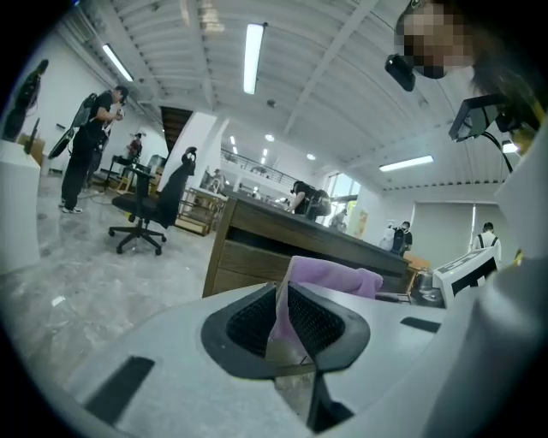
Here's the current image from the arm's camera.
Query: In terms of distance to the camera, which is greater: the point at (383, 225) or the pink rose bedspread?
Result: Not in view.
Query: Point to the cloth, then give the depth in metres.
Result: (329, 279), 0.14 m
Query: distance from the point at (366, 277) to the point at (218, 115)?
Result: 3.76 m.
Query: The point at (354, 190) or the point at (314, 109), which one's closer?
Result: The point at (314, 109).
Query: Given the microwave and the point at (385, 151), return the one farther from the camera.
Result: Not visible.
